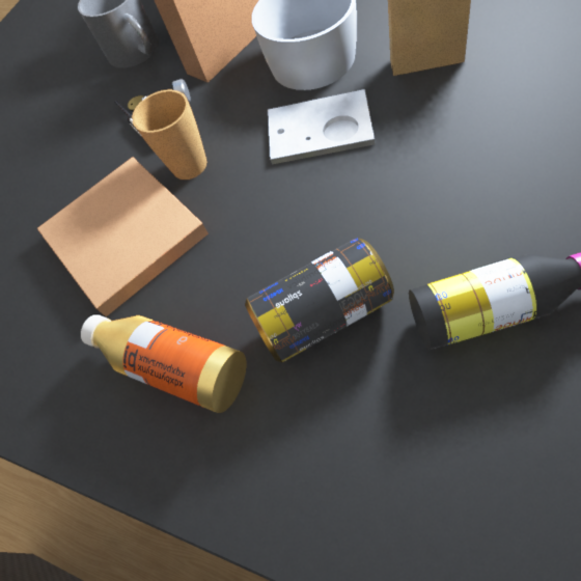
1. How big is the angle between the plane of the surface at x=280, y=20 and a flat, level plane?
84°.
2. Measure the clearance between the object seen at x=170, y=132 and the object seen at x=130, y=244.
2.0 cm.
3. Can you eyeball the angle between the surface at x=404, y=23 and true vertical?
0°.
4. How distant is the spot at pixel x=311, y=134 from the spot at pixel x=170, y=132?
16.3 cm.
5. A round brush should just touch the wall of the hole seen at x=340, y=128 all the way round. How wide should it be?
4.2 cm.
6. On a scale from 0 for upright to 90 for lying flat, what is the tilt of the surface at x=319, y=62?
6°.
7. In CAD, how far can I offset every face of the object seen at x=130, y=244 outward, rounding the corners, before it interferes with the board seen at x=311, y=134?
11.3 cm.
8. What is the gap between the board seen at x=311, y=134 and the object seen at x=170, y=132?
7.9 cm.
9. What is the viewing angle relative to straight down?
31°.
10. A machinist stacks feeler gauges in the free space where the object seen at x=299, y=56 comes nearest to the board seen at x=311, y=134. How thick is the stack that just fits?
2.9 cm.
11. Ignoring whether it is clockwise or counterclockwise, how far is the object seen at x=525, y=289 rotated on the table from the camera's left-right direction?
13°.
